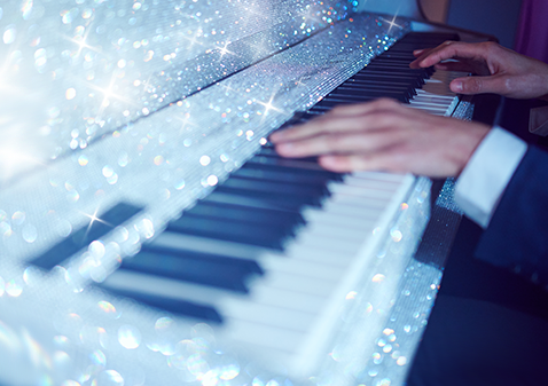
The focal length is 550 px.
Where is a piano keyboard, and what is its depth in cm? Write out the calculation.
Position in the image: (283, 234)
Opposite edges: (184, 316), (448, 38)
Apparent size = sqrt((448 - 184)^2 + (316 - 38)^2) = 383 px
Real size: about 60.0 cm
Distance = focal length * real size / apparent size = 550 * 60.0 / 383 = 86.2 cm
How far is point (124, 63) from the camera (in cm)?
106.5
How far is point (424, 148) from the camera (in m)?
1.079
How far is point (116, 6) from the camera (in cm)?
105.6
